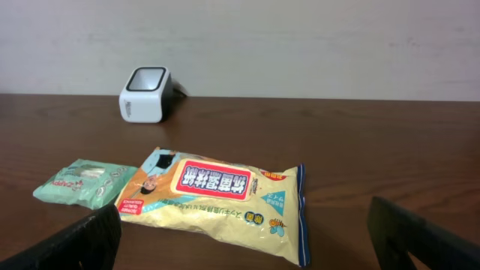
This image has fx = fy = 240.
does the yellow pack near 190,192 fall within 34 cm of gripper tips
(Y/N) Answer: Y
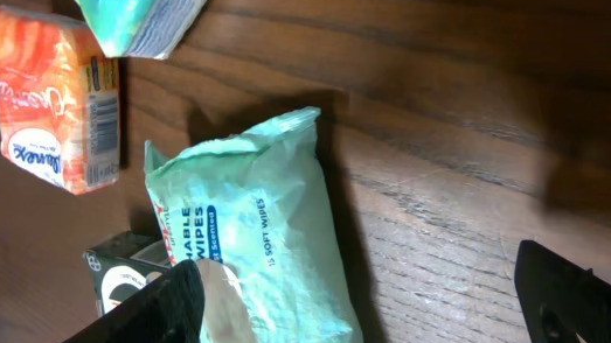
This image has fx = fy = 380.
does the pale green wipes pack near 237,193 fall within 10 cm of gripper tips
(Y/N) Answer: Y
